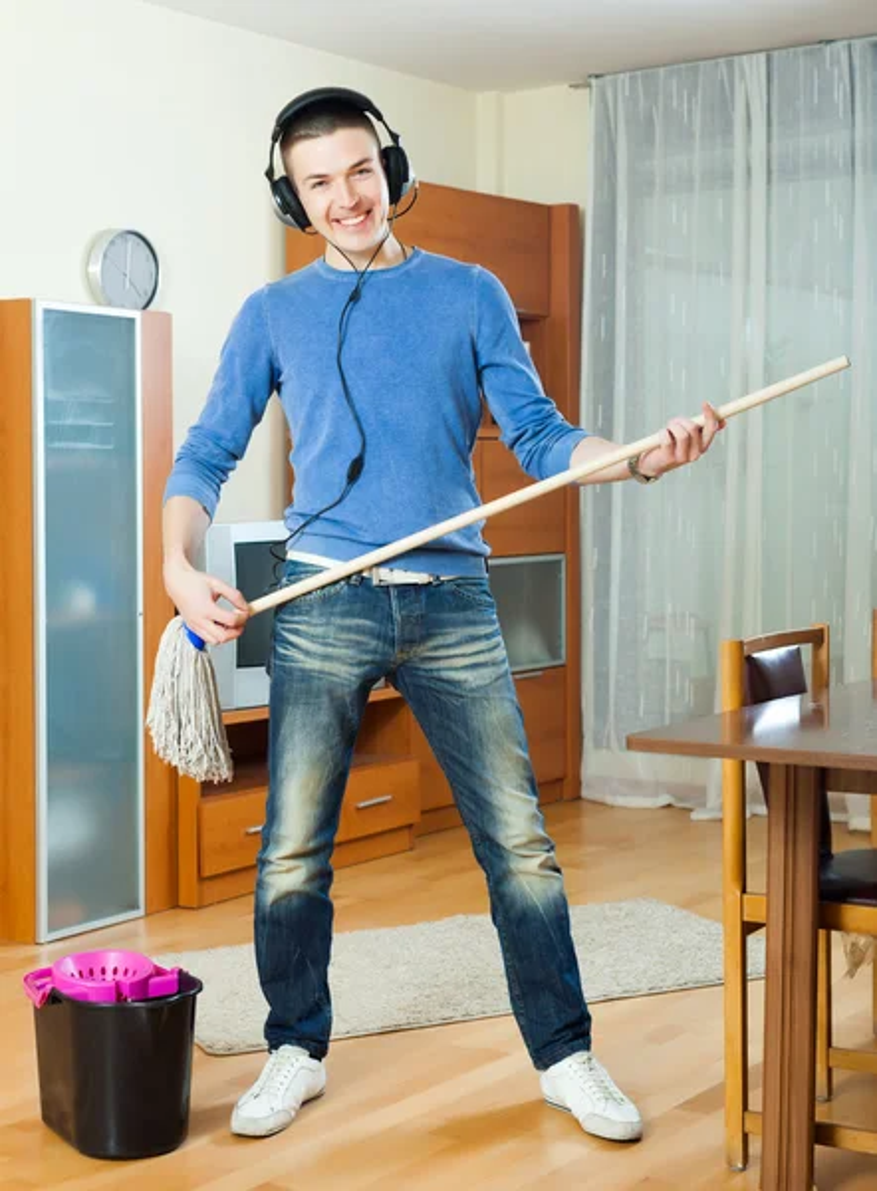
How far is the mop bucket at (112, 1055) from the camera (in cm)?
256.4
